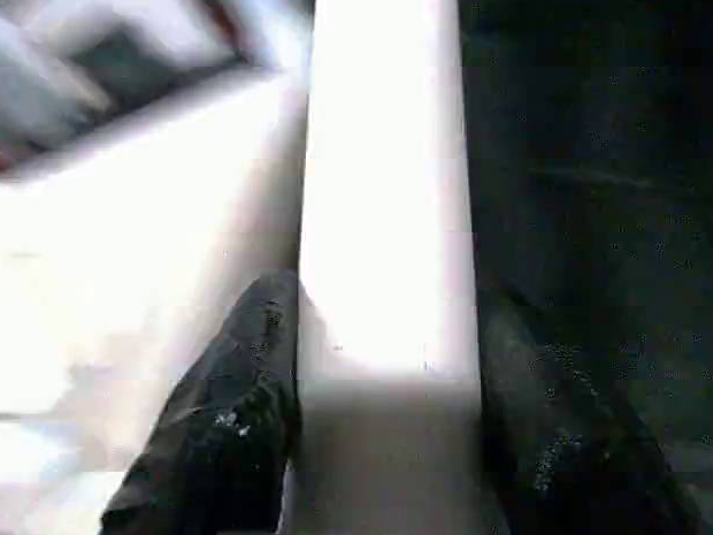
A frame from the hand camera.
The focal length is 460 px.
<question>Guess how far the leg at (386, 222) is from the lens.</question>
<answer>0.087 m</answer>
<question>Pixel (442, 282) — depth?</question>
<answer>0.084 m</answer>
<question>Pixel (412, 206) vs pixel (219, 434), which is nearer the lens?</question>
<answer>Pixel (219, 434)</answer>
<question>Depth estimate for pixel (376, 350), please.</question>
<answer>0.081 m</answer>
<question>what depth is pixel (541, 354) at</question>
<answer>0.075 m</answer>
